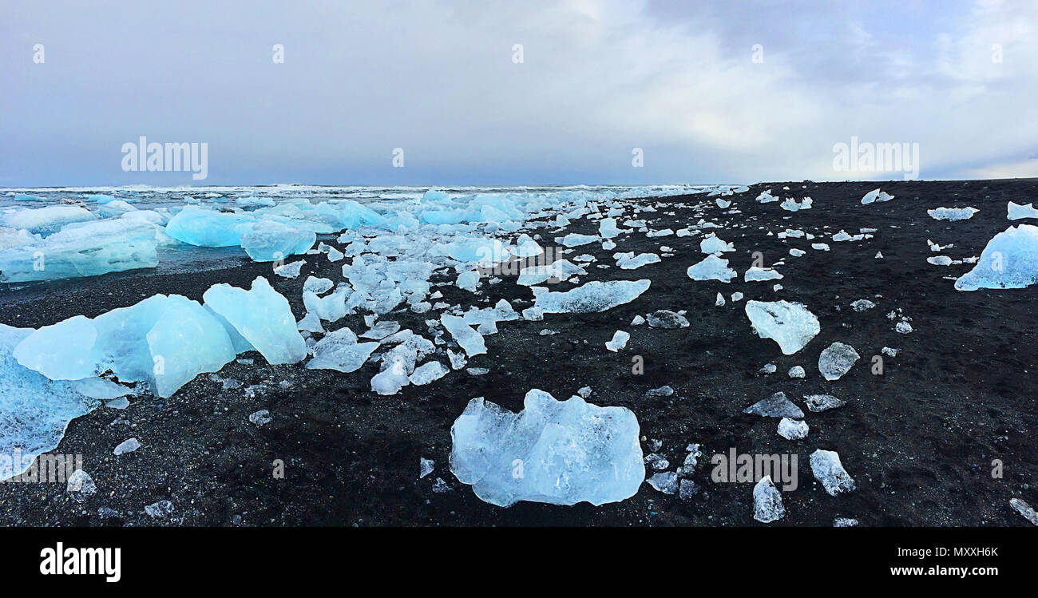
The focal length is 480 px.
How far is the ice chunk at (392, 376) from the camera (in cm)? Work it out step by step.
Endpoints: (372, 390), (405, 368)
True size ≈ 23.4 cm
Size in the image = √((405 - 372)² + (390 - 368)²) = 40 px
Depth = focal length × true size / size in the image = 480 × 23.4 / 40 = 280.8 cm
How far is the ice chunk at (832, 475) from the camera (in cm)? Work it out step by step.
Endpoints: (817, 449), (843, 493)
True size ≈ 20.5 cm
Size in the image = √((843 - 817)² + (493 - 449)²) = 51 px
Depth = focal length × true size / size in the image = 480 × 20.5 / 51 = 192.9 cm
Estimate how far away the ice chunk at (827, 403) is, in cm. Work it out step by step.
Endpoints: (806, 405), (845, 401)
True size ≈ 19.6 cm
Size in the image = √((845 - 806)² + (405 - 401)²) = 39 px
Depth = focal length × true size / size in the image = 480 × 19.6 / 39 = 241.2 cm
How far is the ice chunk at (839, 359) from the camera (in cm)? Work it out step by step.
Endpoints: (851, 346), (822, 375)
True size ≈ 24.3 cm
Size in the image = √((851 - 822)² + (375 - 346)²) = 41 px
Depth = focal length × true size / size in the image = 480 × 24.3 / 41 = 284.5 cm
